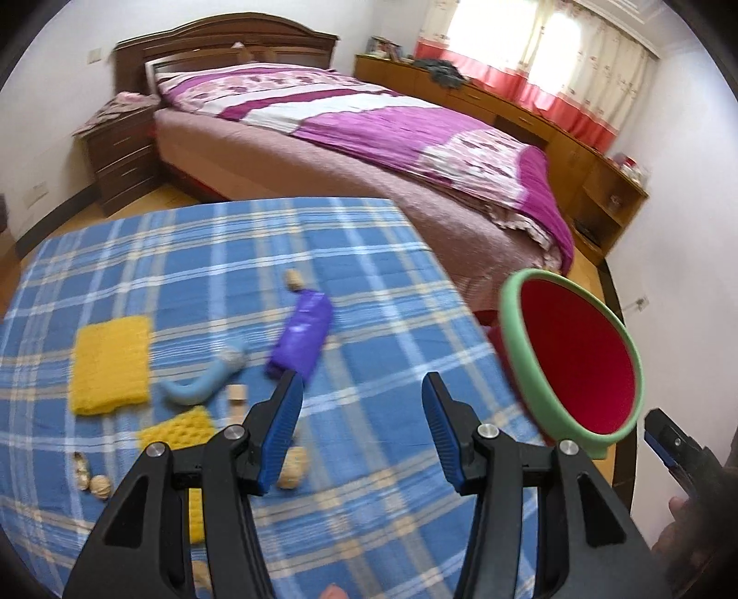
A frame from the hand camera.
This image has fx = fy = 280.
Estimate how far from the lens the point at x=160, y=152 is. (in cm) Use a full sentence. The distance from the camera to the point at x=160, y=152 is 104.0cm.
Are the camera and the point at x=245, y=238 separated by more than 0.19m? Yes.
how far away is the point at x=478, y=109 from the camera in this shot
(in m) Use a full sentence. From the lens, the point at x=478, y=109 is about 2.176m away.
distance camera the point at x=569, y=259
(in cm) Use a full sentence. The depth of the point at x=569, y=259 is 57.9cm.
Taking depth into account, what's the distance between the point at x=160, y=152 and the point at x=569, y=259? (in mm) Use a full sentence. The real-world distance between the point at x=160, y=152 and the point at x=569, y=259 is approximately 1804mm.
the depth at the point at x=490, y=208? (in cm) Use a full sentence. The camera is separated from the point at x=490, y=208 by 63.1cm.
